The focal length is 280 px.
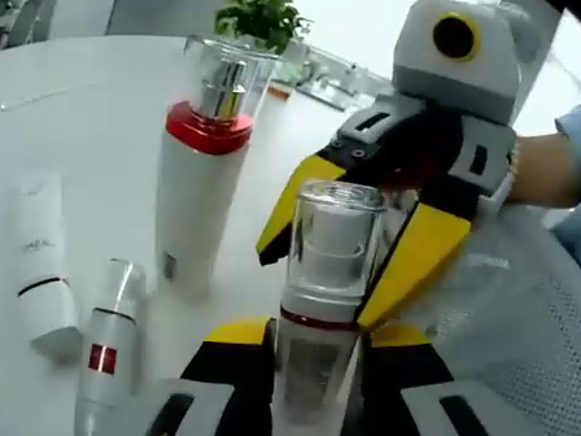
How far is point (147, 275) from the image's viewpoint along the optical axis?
0.183 m

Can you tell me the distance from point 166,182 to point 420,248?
0.118m

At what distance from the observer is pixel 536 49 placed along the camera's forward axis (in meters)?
0.087

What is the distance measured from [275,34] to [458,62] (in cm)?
96.7

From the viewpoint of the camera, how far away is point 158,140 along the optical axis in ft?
1.065

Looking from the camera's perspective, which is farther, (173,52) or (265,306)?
(173,52)

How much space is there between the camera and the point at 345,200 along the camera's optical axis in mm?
81

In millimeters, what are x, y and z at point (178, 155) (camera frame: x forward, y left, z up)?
(118, 52, 28)

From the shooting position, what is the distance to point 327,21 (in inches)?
77.28

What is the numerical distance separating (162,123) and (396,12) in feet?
7.702

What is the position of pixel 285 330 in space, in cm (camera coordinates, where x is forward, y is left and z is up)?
(8.8, 0.2, -3.8)

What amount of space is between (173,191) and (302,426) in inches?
6.20

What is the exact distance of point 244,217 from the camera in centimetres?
27.7

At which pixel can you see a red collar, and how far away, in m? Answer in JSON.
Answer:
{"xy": [209, 130], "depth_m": 0.111}

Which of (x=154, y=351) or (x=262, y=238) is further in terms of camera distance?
(x=154, y=351)

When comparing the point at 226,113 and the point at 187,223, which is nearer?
the point at 226,113

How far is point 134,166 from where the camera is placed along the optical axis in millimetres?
268

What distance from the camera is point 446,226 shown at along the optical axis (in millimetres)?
79
